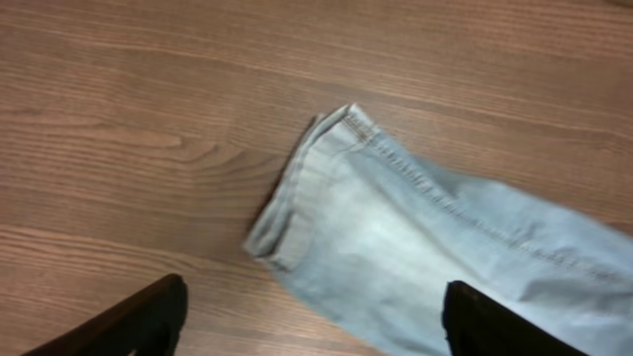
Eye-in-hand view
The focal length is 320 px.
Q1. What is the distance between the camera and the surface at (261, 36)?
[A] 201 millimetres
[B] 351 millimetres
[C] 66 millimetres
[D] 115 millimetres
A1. [B] 351 millimetres

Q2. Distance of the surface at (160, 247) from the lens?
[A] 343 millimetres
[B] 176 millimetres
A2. [A] 343 millimetres

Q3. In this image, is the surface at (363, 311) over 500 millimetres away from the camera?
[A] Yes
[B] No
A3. [B] No

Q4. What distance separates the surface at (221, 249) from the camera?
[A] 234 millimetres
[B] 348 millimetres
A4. [B] 348 millimetres

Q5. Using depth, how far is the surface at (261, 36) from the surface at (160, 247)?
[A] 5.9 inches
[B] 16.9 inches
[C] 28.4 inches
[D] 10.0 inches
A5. [D] 10.0 inches

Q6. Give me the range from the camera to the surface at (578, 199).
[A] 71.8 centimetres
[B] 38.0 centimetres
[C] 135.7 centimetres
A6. [B] 38.0 centimetres

